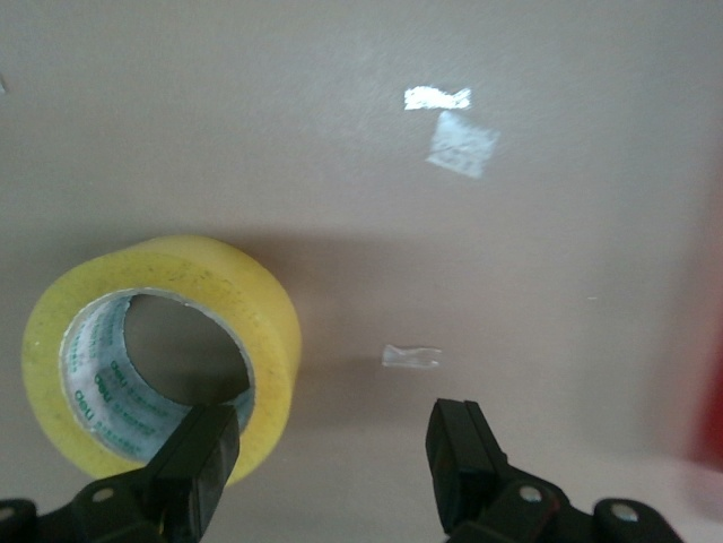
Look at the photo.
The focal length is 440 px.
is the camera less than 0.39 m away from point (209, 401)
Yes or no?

yes

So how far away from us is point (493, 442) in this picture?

0.123 m

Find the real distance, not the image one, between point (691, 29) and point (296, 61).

0.187 m

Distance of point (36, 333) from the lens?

0.169 m

